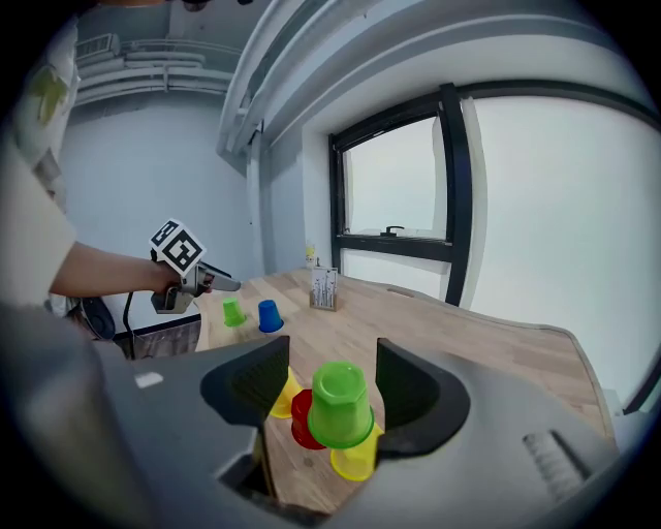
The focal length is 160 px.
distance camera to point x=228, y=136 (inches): 46.0
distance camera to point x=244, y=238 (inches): 68.1
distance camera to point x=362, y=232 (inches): 47.5
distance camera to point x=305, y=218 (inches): 43.5
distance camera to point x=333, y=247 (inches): 51.8
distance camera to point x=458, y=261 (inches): 24.8
